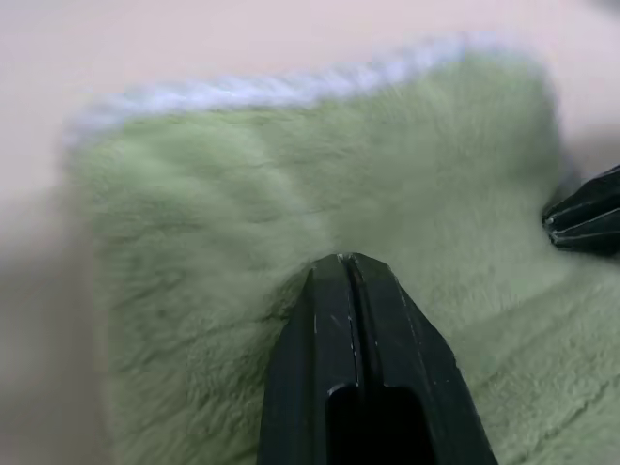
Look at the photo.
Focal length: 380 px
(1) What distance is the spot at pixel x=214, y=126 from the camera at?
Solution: About 3.8 inches.
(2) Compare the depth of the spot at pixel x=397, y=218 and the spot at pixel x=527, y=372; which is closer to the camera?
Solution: The spot at pixel x=527, y=372.
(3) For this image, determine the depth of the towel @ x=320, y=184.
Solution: About 4.1 inches.
